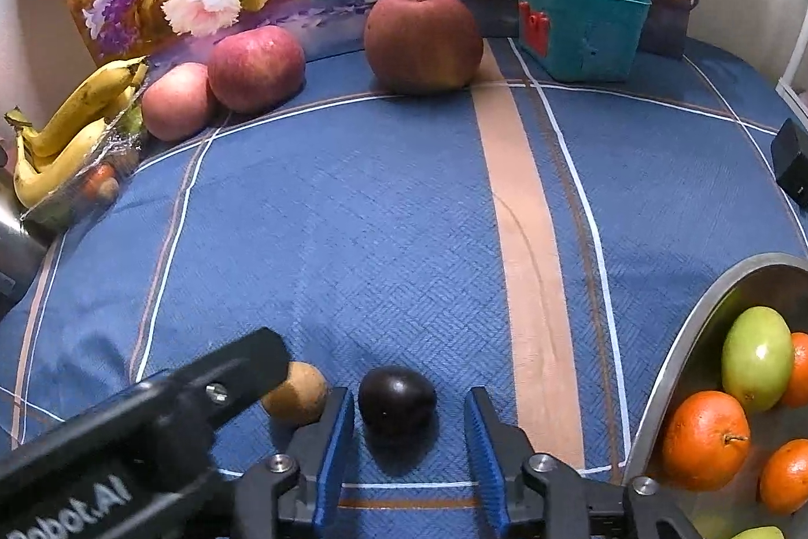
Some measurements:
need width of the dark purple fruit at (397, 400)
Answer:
27 mm
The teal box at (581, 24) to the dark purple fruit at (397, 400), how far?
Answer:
239 mm
